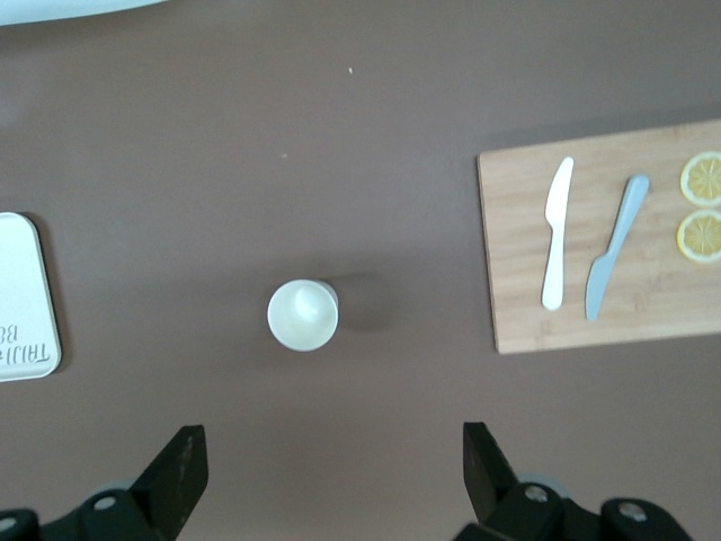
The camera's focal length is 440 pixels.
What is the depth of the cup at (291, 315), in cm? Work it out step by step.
Physical span ≈ 8.5 cm
Opposite edges: (267, 315), (338, 315)
Span in the image = 338 − 267 = 71 px
Depth = focal length × physical span / span in the image = 440 × 8.5 / 71 = 52.7 cm
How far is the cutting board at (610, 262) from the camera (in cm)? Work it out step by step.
Physical span ≈ 23.8 cm
Opposite edges: (598, 136), (618, 342)
Span in the image = √((618 − 598)² + (342 − 136)²) = 207 px
Depth = focal length × physical span / span in the image = 440 × 23.8 / 207 = 50.6 cm
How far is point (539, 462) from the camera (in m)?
0.546
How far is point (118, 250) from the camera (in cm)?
56.2
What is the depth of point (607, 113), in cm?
49.6
